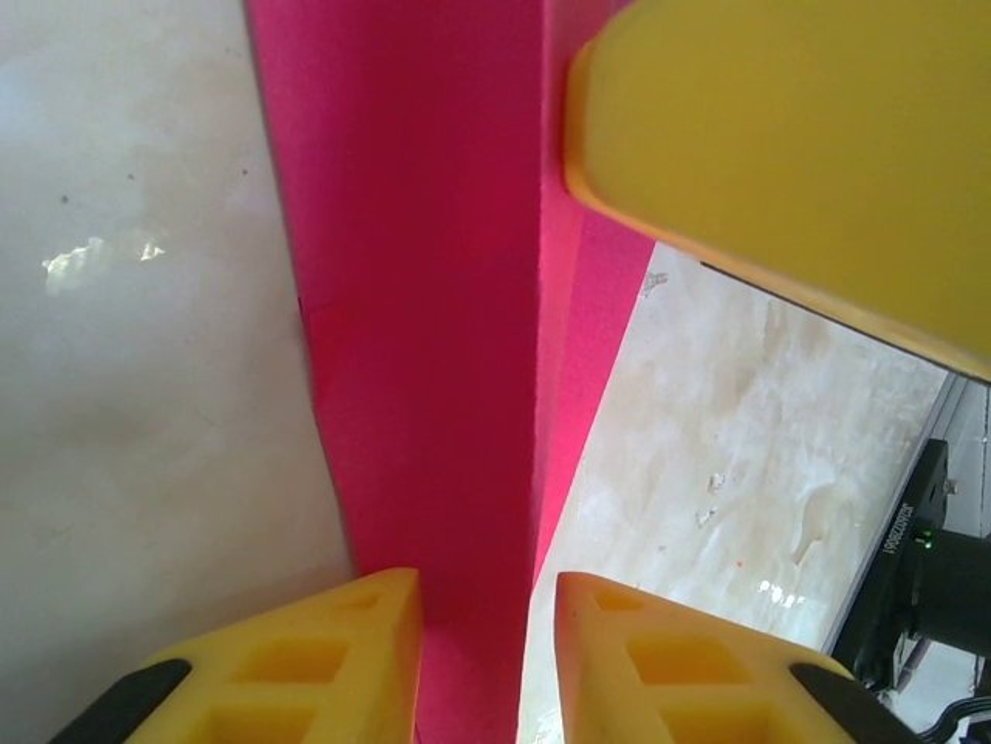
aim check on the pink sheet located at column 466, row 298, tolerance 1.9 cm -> No
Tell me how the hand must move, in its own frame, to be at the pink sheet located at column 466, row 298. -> 0.3 cm left, then 4.7 cm up, then 0.6 cm forward
